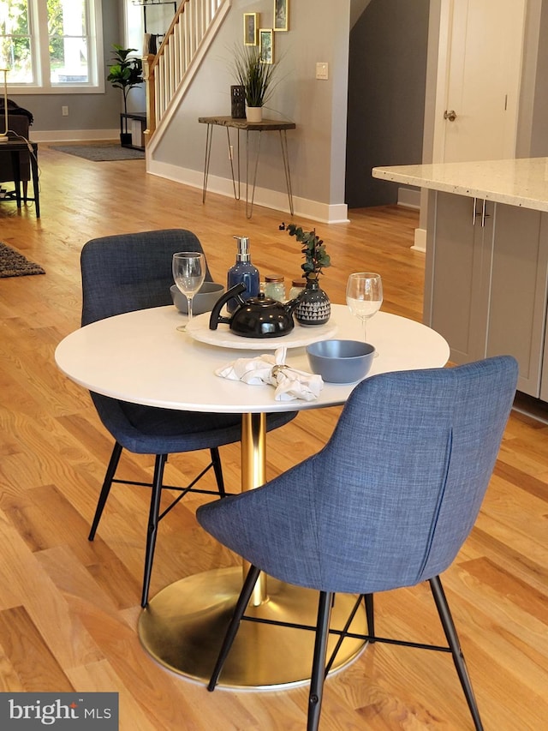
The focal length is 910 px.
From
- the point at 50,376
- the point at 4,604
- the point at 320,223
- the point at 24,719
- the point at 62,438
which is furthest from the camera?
the point at 320,223

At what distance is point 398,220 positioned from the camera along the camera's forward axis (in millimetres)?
8000

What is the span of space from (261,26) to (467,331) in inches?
206

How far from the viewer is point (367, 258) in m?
6.36

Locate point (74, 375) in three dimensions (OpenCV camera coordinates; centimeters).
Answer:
(-40, 2, 183)

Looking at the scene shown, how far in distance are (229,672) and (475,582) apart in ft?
2.48

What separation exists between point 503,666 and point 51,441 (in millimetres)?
1884

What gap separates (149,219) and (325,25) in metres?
2.12

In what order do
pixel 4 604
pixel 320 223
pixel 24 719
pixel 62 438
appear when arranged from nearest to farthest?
1. pixel 24 719
2. pixel 4 604
3. pixel 62 438
4. pixel 320 223

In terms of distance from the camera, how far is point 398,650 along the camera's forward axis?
212 centimetres

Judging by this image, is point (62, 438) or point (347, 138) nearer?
point (62, 438)

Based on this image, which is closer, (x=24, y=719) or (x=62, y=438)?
(x=24, y=719)

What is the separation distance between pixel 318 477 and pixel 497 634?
0.94 meters

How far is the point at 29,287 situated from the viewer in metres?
5.56

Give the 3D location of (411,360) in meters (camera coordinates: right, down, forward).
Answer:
(0.29, -0.01, 1.91)

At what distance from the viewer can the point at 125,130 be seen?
1332cm

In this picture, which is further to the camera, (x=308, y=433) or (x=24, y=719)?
(x=308, y=433)

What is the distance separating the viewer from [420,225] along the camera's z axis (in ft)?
21.9

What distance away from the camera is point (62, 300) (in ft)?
17.3

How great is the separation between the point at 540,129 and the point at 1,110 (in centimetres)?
576

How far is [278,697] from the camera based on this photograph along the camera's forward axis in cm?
195

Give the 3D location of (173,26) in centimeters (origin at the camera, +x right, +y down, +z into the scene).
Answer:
(-107, -360, 967)

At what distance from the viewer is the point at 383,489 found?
1474mm
